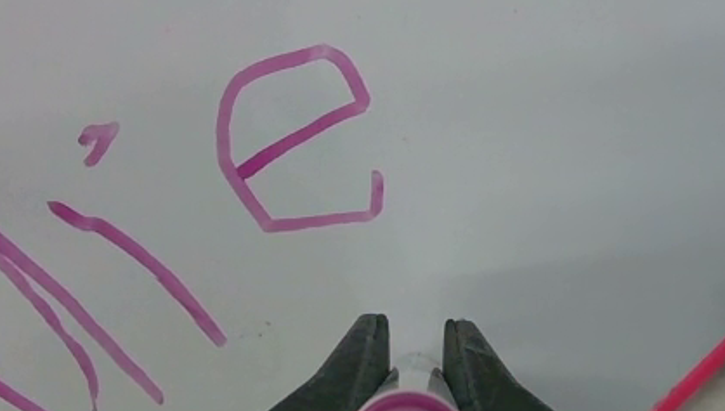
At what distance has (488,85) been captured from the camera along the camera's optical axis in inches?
6.54

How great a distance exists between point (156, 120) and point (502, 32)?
0.246 feet

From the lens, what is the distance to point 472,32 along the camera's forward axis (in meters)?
0.163

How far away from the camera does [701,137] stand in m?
0.177

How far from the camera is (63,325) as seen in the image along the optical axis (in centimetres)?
16.5

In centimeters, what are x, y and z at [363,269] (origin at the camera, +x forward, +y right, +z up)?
(17.2, 0.1, -1.5)

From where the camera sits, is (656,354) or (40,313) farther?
(656,354)

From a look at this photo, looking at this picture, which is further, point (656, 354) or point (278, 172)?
point (656, 354)

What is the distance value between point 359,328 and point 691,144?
3.85 inches

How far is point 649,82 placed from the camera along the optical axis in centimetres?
17.2

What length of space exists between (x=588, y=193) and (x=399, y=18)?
0.199ft

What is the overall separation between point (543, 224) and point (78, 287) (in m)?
0.104

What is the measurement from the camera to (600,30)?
16.7 cm

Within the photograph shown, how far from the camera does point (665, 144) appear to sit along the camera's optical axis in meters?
0.176

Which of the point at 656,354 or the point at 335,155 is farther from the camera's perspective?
the point at 656,354

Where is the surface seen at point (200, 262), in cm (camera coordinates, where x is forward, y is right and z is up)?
(16.6, -3.5, -1.2)

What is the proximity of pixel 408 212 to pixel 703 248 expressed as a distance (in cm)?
7.8

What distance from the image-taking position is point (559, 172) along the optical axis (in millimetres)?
174

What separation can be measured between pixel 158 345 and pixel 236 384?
0.064 feet

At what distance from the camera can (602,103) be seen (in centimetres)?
17.1

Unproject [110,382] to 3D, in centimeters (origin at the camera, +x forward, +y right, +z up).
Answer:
(16.9, -5.5, -3.9)
